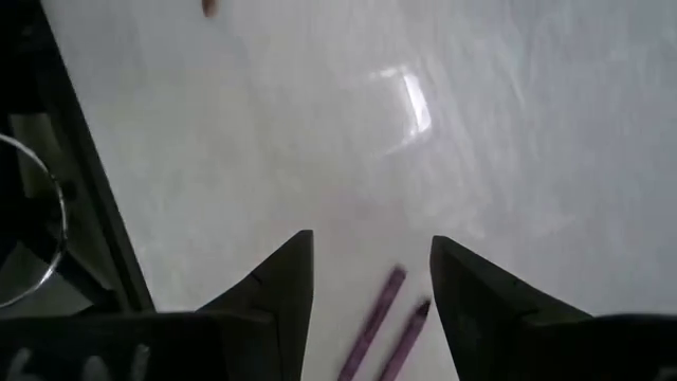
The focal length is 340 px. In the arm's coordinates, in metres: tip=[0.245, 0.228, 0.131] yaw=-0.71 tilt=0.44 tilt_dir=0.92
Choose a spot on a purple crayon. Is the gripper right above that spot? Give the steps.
Purple crayon: at (398, 274)
Spot straight below the gripper: (364, 236)
Gap right in the picture ≈ 0.020 m
Gap up in the picture ≈ -0.024 m
Picture right, in the arm's axes = (cos(yaw), sin(yaw)) = (cos(-0.71), sin(-0.71)) = (0.758, -0.652)
Picture up, in the arm's axes = (-sin(yaw), cos(yaw)) = (0.652, 0.758)
Move = gap right × picture right + gap up × picture up = 0.020 × (0.758, -0.652) + (-0.024) × (0.652, 0.758) = (0.000, -0.031) m
New position = tip + move = (0.245, 0.228) + (0.000, -0.031) = (0.245, 0.197) m
Length of the move = √(0.000² + (-0.031)²) = 0.031 m
Lined up (within 0.02 m)? 0.031 ≥ 0.02, so no
